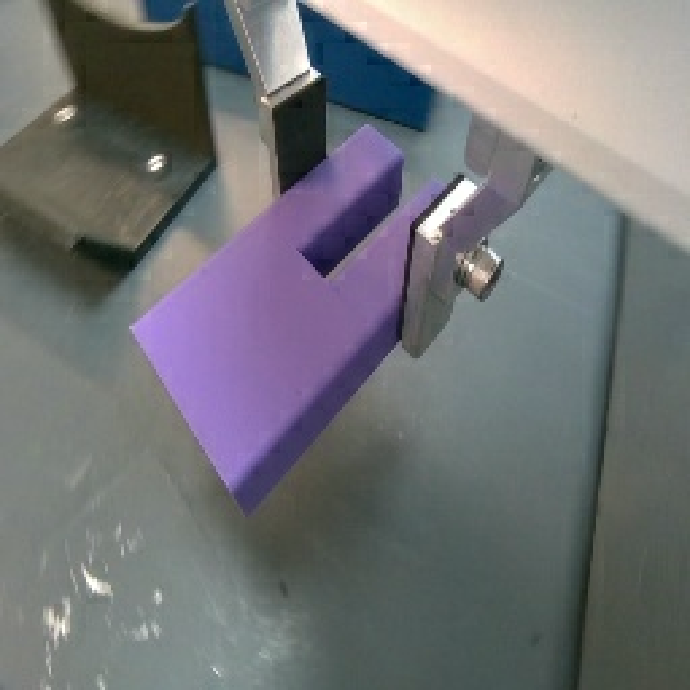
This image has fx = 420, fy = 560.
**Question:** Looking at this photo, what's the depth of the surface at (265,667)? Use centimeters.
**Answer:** Around 15.5 centimeters.

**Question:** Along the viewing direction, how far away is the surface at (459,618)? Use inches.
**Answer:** Around 6.5 inches.

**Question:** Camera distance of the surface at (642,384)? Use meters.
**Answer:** Around 0.197 meters.

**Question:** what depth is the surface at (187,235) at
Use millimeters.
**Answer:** Around 248 millimeters.

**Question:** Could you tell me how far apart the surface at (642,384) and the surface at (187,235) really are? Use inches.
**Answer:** Around 9.7 inches.

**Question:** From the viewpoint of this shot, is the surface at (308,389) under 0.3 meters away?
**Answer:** Yep.

